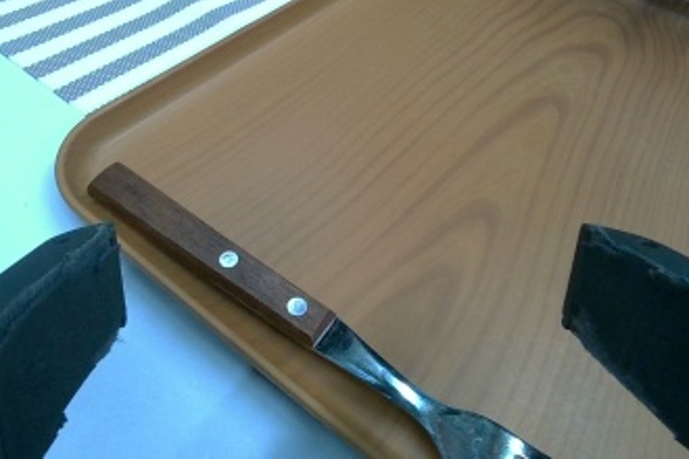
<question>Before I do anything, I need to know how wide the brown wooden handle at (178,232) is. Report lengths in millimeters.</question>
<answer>14 mm</answer>
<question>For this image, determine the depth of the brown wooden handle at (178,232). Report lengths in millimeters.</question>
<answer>154 mm</answer>
